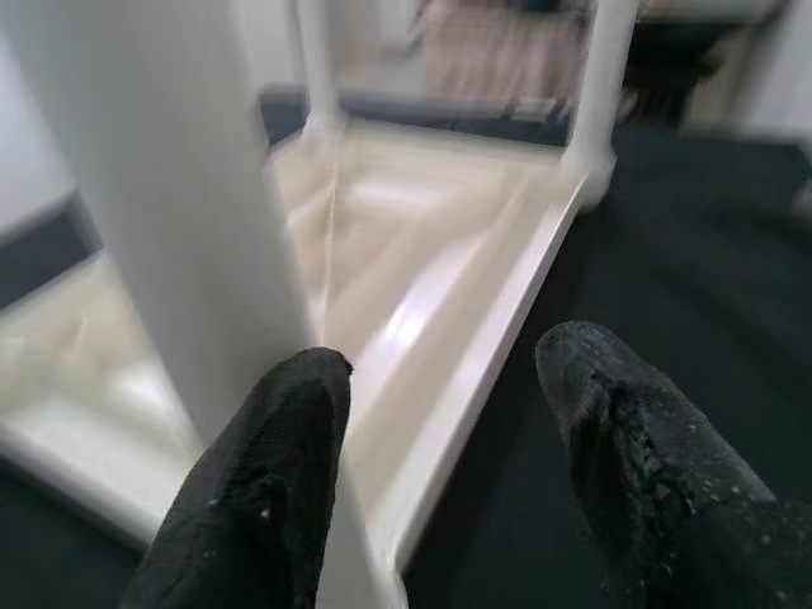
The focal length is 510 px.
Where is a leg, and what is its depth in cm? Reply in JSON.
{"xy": [166, 203], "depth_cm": 7.9}
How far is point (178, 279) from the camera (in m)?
0.084
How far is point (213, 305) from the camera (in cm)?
8.8
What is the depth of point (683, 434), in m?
0.064
